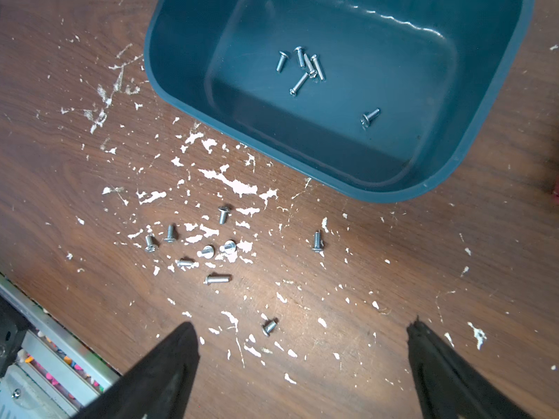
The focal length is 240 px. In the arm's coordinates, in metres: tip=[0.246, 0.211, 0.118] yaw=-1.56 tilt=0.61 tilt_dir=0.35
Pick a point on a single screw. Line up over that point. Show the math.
Single screw: at (269, 328)
Spot straight below the gripper: (329, 280)
Offset right in the picture ≈ -0.053 m
Offset up in the picture ≈ -0.040 m
Picture right, in the arm's axes = (cos(yaw), sin(yaw)) = (cos(-1.56), sin(-1.56)) = (0.011, -1.000)
Picture up, in the arm's axes = (-sin(yaw), cos(yaw)) = (1.000, 0.011)
Move = offset right × picture right + offset up × picture up = -0.053 × (0.011, -1.000) + (-0.040) × (1.000, 0.011) = (-0.041, 0.053) m
New position = tip + move = (0.246, 0.211) + (-0.041, 0.053) = (0.205, 0.264) m
Distance to move = √((-0.041)² + 0.053²) = 0.067 m
Lined up already (within 0.02 m)? 0.067 ≥ 0.02, so no
